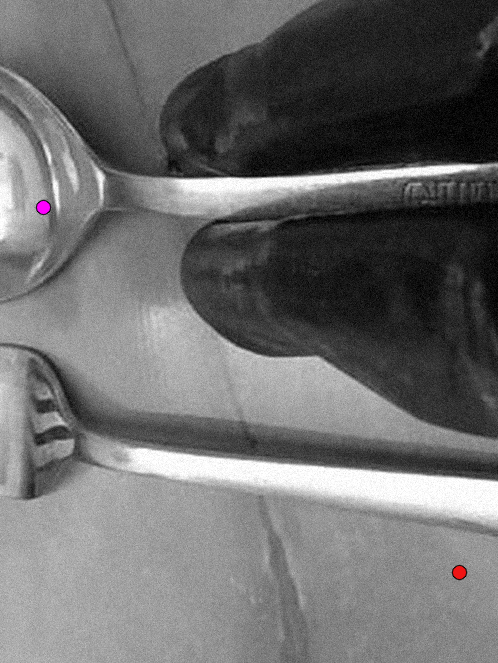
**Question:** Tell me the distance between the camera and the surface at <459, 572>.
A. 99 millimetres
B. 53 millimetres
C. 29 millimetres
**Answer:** A

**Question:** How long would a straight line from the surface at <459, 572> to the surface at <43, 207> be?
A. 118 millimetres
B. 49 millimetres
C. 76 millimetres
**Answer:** C

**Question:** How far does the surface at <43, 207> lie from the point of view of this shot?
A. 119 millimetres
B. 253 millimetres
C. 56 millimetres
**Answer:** A

